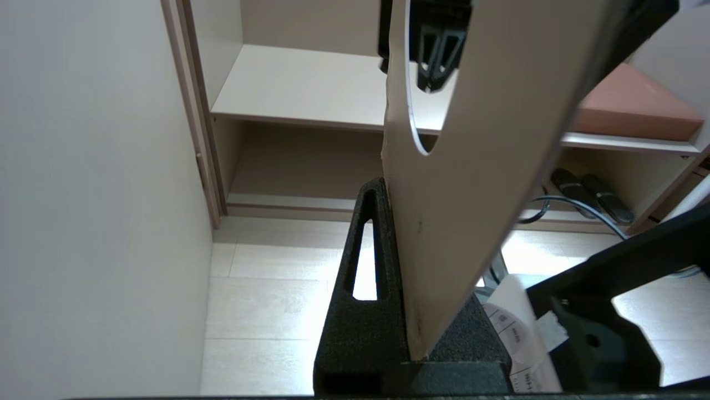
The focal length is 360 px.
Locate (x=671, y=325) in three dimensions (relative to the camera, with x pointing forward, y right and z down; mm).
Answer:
(1270, 1099, 421)

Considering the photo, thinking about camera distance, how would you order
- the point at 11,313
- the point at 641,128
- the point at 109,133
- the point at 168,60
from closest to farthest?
the point at 11,313 < the point at 109,133 < the point at 168,60 < the point at 641,128

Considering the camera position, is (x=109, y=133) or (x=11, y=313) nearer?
(x=11, y=313)

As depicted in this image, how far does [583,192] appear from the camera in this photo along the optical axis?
1.485 m

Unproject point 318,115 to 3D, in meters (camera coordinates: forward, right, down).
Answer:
(1.089, -0.118, -0.270)

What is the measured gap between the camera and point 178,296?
0.826m

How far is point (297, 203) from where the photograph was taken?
1.266 metres

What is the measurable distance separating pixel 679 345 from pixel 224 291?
149.8 cm

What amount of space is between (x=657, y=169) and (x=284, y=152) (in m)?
1.425

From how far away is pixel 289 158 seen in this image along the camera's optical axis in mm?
1420

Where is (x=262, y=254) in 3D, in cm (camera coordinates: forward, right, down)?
(117.7, -30.9, 15.9)

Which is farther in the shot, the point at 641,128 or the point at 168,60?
the point at 641,128

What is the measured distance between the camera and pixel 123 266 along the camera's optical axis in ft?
1.927

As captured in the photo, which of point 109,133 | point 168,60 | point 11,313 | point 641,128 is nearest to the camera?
point 11,313

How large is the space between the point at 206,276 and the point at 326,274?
360 mm

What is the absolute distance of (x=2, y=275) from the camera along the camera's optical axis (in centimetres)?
35.3

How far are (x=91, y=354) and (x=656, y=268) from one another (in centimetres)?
63.5

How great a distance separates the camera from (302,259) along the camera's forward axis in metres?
1.190

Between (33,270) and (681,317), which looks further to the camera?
(681,317)

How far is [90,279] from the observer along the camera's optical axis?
494 mm

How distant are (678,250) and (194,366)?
964mm

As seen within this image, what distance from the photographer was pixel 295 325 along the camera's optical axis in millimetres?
1038

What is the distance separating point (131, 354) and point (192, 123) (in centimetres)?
60.2
